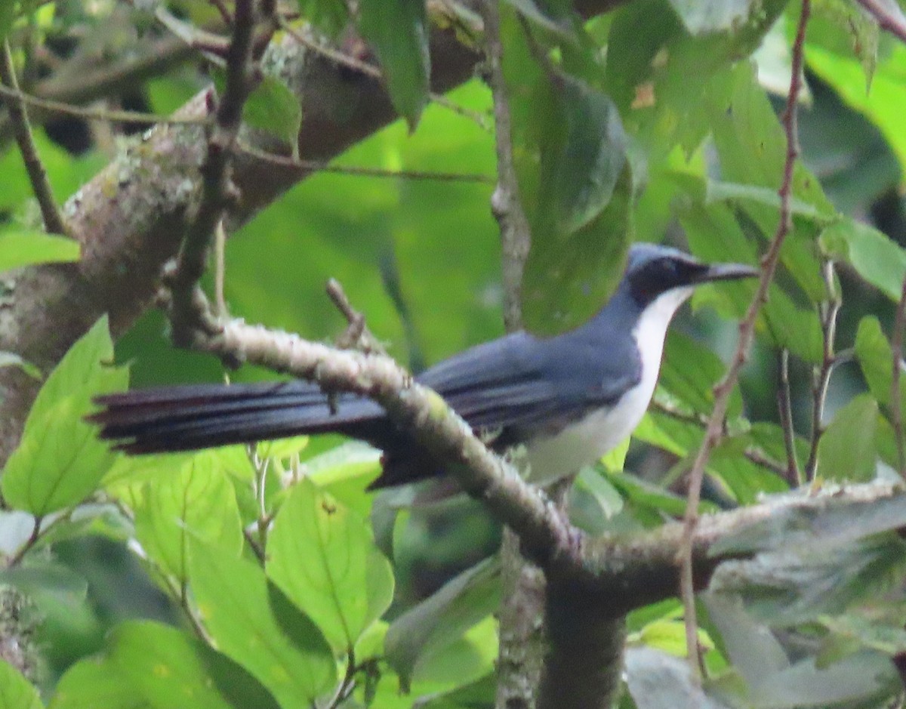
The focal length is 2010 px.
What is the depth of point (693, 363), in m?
0.818
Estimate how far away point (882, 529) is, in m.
0.572
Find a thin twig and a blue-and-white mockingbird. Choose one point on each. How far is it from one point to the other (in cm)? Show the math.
Thin twig: pixel (362, 171), depth ≈ 66.7 cm
Blue-and-white mockingbird: pixel (476, 384), depth ≈ 84.8 cm
Offset across the image ≈ 8.4 cm
Depth offset = 84.8 - 66.7 = 18.1 cm
Straight-line distance = √(offset across the image² + depth offset²) = √(8.4² + 18.1²) = 20.0 cm
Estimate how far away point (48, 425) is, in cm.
67.5
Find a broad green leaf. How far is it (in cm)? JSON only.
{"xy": [329, 565], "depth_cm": 70.6}
